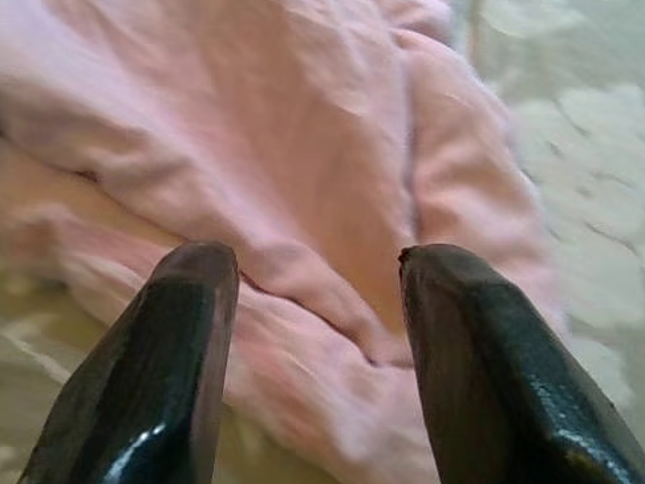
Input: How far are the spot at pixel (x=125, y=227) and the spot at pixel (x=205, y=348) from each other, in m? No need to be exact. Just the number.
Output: 0.14
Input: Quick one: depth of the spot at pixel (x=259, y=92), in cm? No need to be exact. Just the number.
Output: 21
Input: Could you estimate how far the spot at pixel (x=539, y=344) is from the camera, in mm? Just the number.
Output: 65
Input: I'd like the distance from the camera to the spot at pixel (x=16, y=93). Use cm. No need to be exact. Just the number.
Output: 18
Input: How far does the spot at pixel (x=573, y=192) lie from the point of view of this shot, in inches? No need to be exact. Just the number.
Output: 9
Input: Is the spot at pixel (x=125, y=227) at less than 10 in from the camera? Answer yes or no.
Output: Yes
